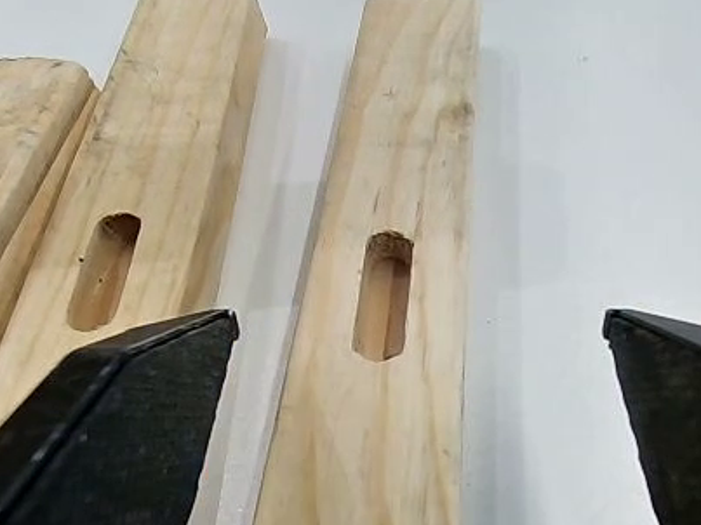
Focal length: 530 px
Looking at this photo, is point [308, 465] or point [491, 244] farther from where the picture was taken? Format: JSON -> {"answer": "point [491, 244]"}
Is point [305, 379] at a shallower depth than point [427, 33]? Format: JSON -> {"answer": true}
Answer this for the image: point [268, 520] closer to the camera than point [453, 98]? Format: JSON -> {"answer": true}
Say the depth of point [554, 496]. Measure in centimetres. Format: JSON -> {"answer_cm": 10.8}
